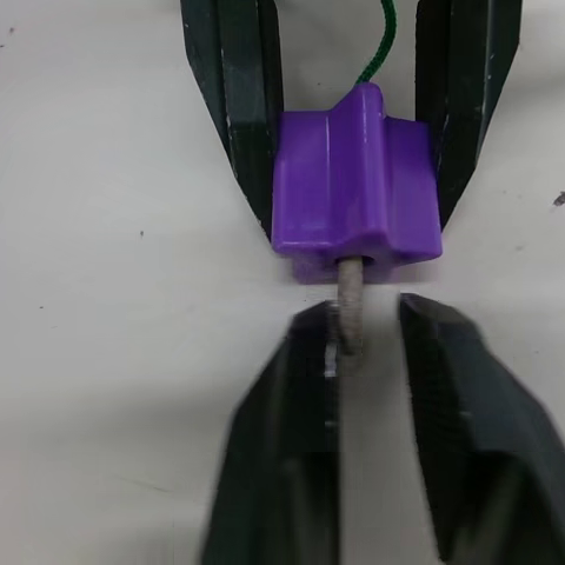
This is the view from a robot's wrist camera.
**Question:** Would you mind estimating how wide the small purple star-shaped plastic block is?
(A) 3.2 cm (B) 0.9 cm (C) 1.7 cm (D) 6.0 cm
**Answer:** A

